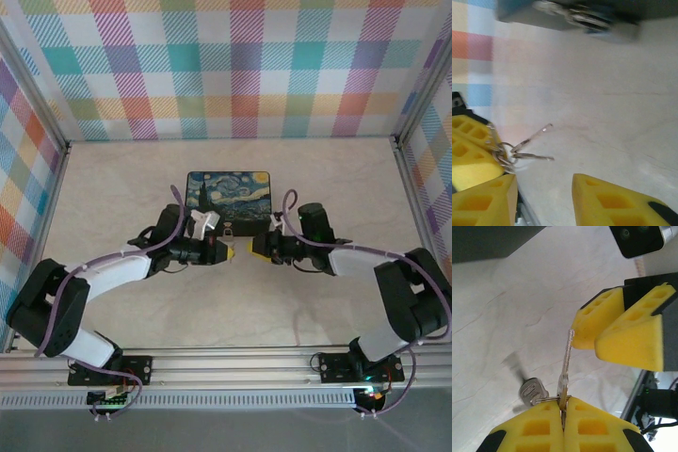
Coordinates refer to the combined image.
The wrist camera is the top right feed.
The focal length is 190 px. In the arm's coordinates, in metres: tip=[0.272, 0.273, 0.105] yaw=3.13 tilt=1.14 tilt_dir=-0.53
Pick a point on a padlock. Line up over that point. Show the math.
Padlock: at (586, 17)
Going straight down, the gripper lands at: (658, 160)
Error right in the image ~ -0.016 m
Error up in the image ~ 0.102 m
Image right, in the arm's axes = (cos(yaw), sin(yaw)) = (cos(3.13), sin(3.13)) = (-1.000, 0.012)
Image up, in the arm's axes = (-sin(yaw), cos(yaw)) = (-0.012, -1.000)
Move = error right * image right + error up * image up = -0.016 * (-1.000, 0.012) + 0.102 * (-0.012, -1.000) = (0.015, -0.102) m
Goal = tip + move = (0.272, 0.273) + (0.015, -0.102) = (0.287, 0.171) m
Length of the move = sqrt(0.015**2 + (-0.102)**2) = 0.103 m
Lined up before moving (within 0.02 m)? 0.103 >= 0.02, so no
